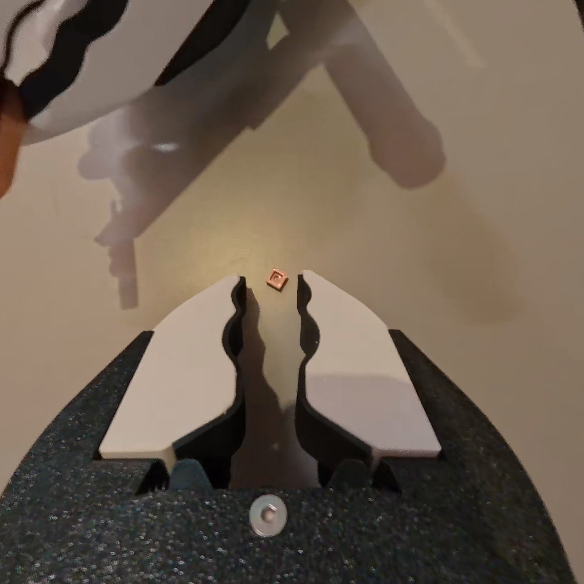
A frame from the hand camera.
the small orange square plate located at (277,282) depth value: 15.4 cm
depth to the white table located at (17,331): 14.5 cm
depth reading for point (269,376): 14.7 cm
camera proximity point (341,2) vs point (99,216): point (99,216)
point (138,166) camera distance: 16.3 cm
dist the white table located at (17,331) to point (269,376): 12.5 cm
